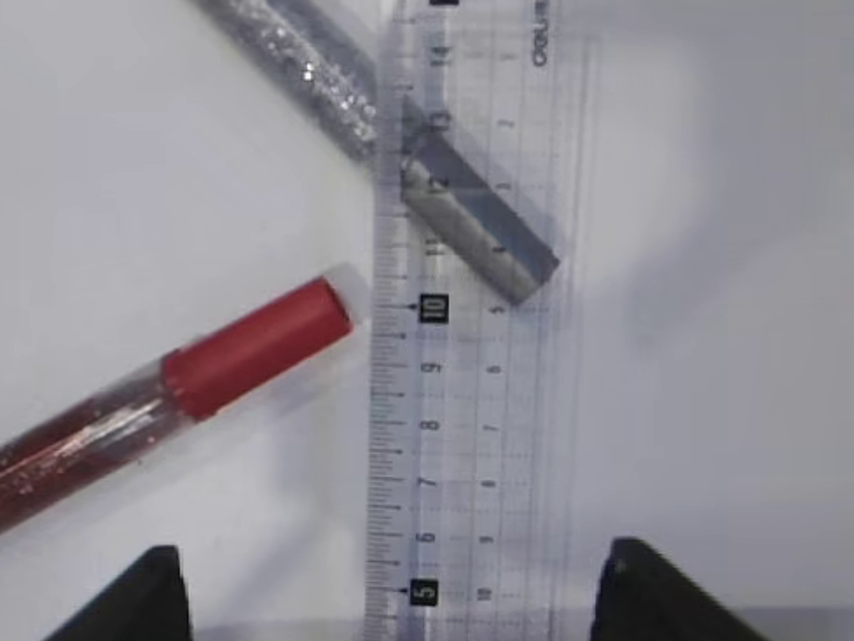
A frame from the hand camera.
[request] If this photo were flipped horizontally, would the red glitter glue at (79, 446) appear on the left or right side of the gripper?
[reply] Right.
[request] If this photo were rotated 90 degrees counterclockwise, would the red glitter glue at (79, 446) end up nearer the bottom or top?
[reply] Bottom.
